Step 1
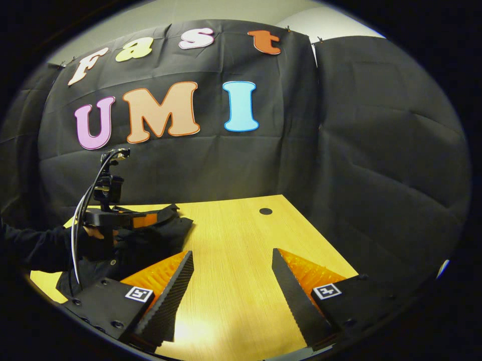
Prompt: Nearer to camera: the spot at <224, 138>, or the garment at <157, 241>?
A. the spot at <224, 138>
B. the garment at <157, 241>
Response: B

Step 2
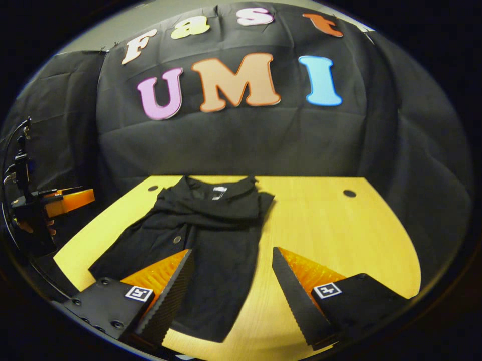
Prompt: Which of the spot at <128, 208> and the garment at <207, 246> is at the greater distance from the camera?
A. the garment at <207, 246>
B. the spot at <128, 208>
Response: B

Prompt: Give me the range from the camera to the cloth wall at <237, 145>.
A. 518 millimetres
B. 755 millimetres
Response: B

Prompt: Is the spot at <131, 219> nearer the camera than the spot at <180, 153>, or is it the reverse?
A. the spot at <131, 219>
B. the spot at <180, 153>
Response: A

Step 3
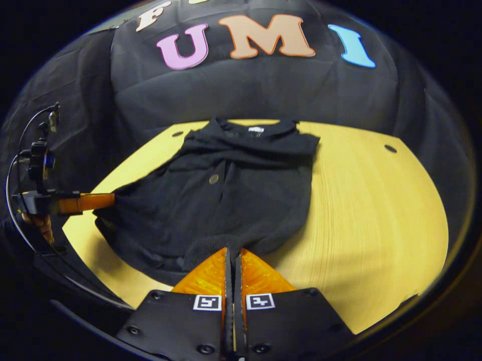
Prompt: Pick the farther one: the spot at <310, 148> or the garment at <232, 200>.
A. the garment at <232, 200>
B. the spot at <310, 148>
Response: B

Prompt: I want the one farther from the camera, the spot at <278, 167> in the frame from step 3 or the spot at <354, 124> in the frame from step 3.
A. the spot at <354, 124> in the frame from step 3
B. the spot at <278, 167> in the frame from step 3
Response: A

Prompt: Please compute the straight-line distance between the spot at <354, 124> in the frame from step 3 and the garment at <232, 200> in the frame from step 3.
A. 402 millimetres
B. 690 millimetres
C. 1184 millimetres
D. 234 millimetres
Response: B

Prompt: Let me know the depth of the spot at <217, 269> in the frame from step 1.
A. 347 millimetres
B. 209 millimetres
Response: A

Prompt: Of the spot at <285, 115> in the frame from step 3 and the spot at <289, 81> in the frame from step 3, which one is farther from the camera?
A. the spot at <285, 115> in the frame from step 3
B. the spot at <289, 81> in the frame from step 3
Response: A

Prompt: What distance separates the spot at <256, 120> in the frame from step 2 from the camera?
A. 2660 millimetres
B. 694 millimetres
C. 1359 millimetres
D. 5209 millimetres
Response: B

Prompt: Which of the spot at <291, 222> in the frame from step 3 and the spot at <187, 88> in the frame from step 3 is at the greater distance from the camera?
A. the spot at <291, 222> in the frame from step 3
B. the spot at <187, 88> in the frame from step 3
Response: B

